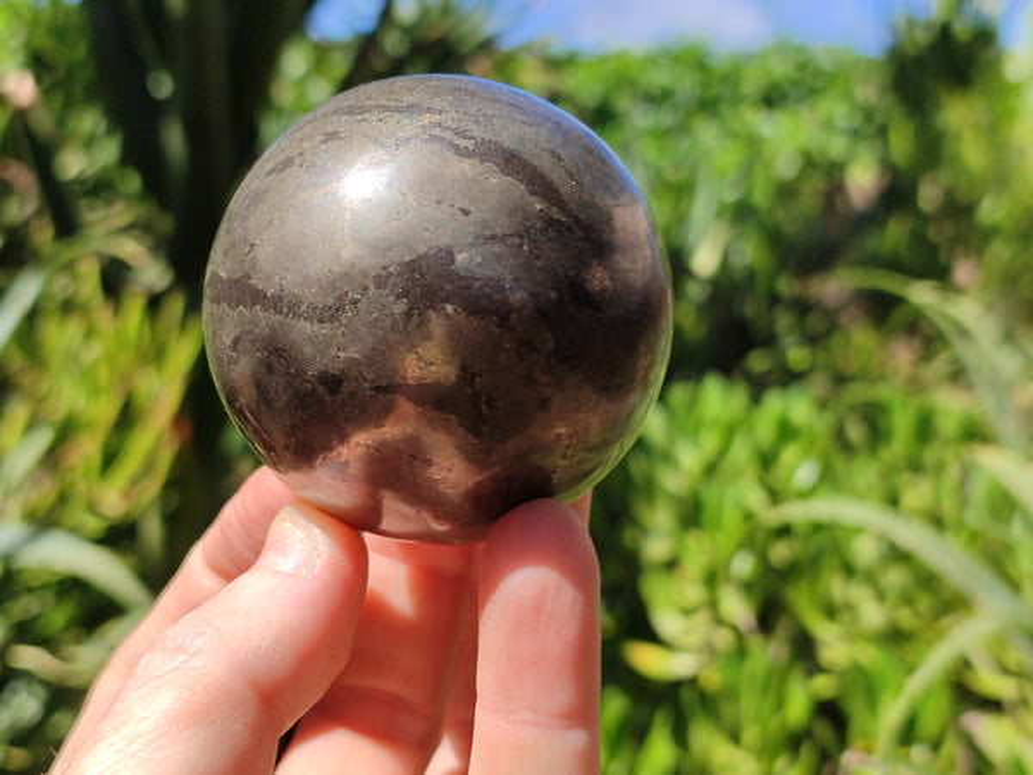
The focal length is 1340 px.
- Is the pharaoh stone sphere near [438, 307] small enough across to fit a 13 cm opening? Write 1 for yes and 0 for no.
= 1
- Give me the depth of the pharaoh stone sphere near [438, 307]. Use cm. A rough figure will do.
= 20
